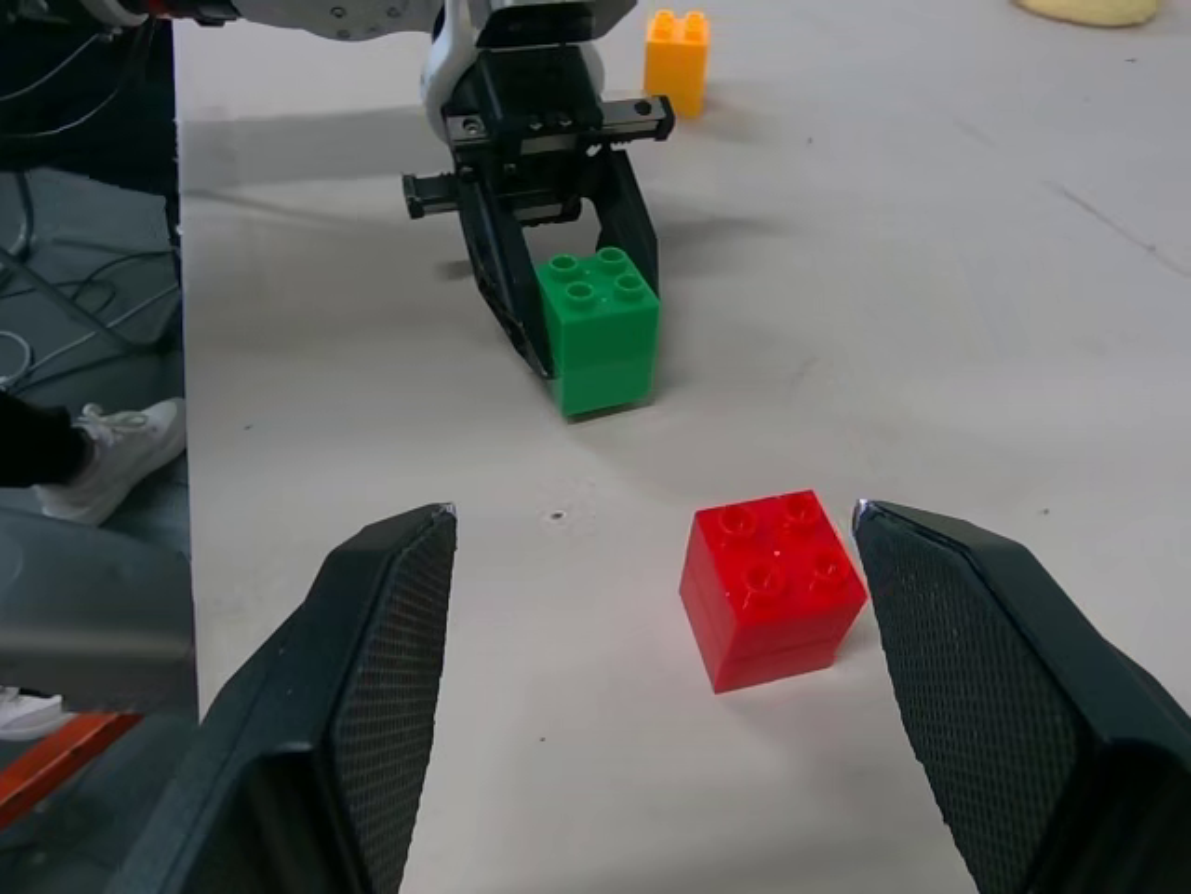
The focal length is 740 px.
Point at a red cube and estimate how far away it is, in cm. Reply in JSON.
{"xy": [773, 587], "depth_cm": 16.0}
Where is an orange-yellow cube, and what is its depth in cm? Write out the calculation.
Pixel: (676, 56)
Opposite edges: (644, 64), (706, 64)
Size in pixels = 706 - 644 = 62 px
Real size ≈ 3.0 cm
Depth = focal length × real size / size in pixels = 740 × 3.0 / 62 = 35.8 cm
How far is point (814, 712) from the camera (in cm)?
17.5
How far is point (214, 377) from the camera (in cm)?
24.9
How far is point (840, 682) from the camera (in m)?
0.181
